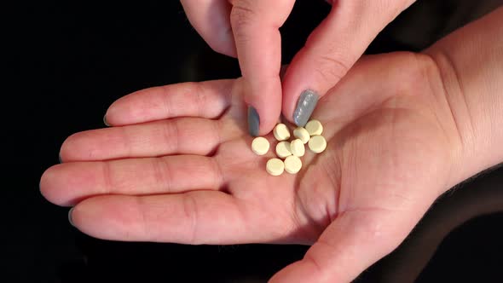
### Which is the far one, pixel (1, 73) or pixel (374, 192)?
a) pixel (1, 73)
b) pixel (374, 192)
a

### Work out how far the pile of pill at (291, 147) is from the camera's viewpoint.
a) 13.4 inches
b) 8.0 inches
a

### Check whether the distance from the camera to pixel (252, 37) exceeds 5.6 inches.
a) Yes
b) No
a

### I'd like the distance from the camera to pixel (424, 129).
a) 12.5 inches
b) 7.5 inches
a

### Can you measure the pile of pill at (291, 147) to pixel (252, 37)?
a) 2.1 inches
b) 5.6 inches
c) 3.4 inches
a

### Give the 3D distance separating pixel (1, 73) and pixel (424, 129).
a) 8.0 inches
b) 14.7 inches
a

